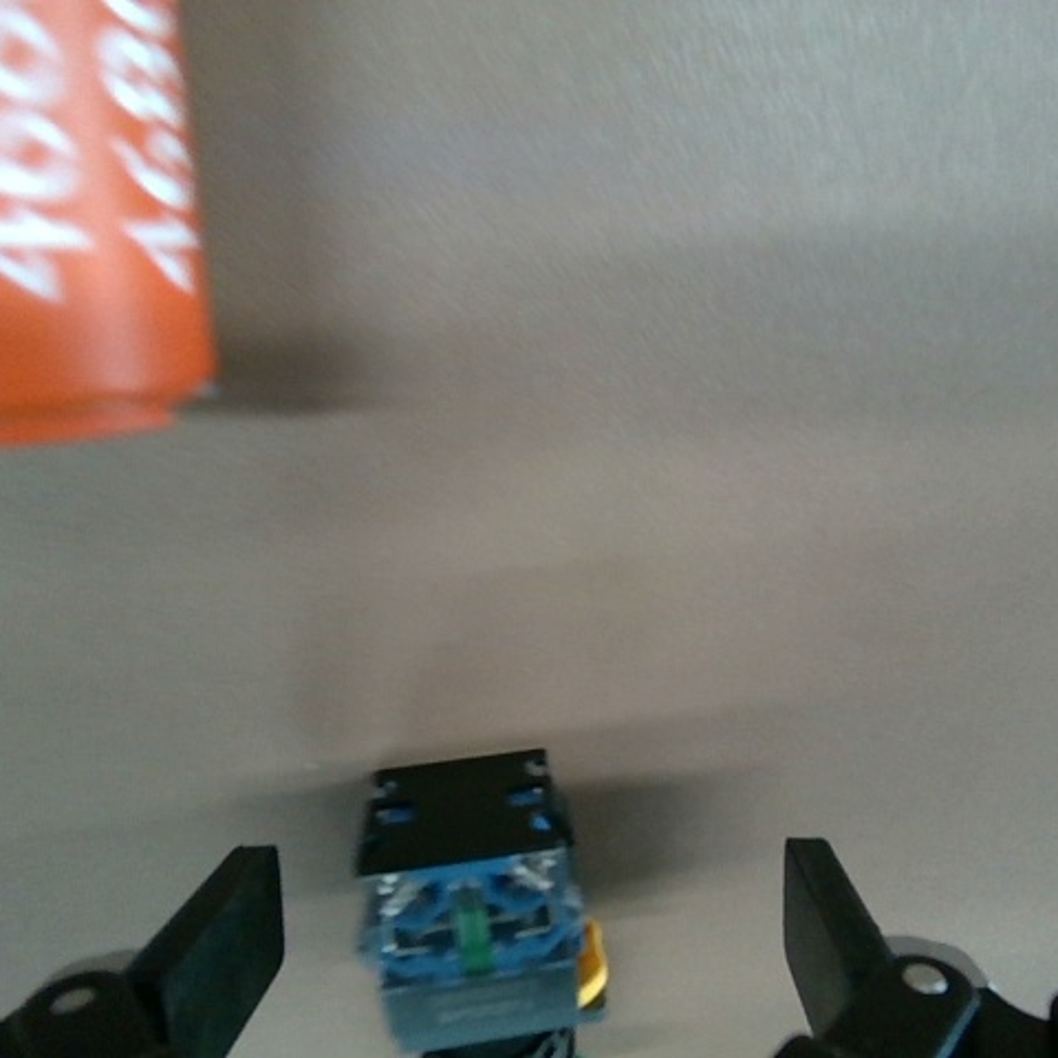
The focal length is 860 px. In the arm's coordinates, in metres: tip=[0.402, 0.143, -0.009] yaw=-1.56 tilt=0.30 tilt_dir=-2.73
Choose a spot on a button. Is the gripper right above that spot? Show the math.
Button: pixel (472, 926)
Spot straight below the gripper: (537, 861)
Gap right in the image ≈ -0.012 m
Gap up in the image ≈ 0.008 m (as if seen from straight overhead; perspective puts the point's pixel below the landing spot)
Image right, in the arm's axes = (cos(yaw), sin(yaw)) = (cos(-1.56), sin(-1.56)) = (0.011, -1.000)
Image up, in the arm's axes = (-sin(yaw), cos(yaw)) = (1.000, 0.011)
Move = gap right × image right + gap up × image up = -0.012 × (0.011, -1.000) + 0.008 × (1.000, 0.011) = (0.008, 0.012) m
New position = tip + move = (0.402, 0.143) + (0.008, 0.012) = (0.410, 0.155) m
Length of the move = √(0.008² + 0.012²) = 0.014 m
Lined up (within 0.02 m)? 0.014 < 0.02, so yes
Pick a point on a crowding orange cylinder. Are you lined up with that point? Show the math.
Crowding orange cylinder: pixel (36, 223)
Spot straight below the gripper: (537, 861)
Gap right in the image ≈ -0.049 m
Gap up in the image ≈ 0.118 m
Image right, in the arm's axes = (cos(yaw), sin(yaw)) = (cos(-1.56), sin(-1.56)) = (0.011, -1.000)
Image up, in the arm's axes = (-sin(yaw), cos(yaw)) = (1.000, 0.011)
Move = gap right × image right + gap up × image up = -0.049 × (0.011, -1.000) + 0.118 × (1.000, 0.011) = (0.117, 0.050) m
New position = tip + move = (0.402, 0.143) + (0.117, 0.050) = (0.519, 0.193) m
Length of the move = √(0.117² + 0.050²) = 0.127 m
Lined up (within 0.02 m)? 0.127 ≥ 0.02, so no
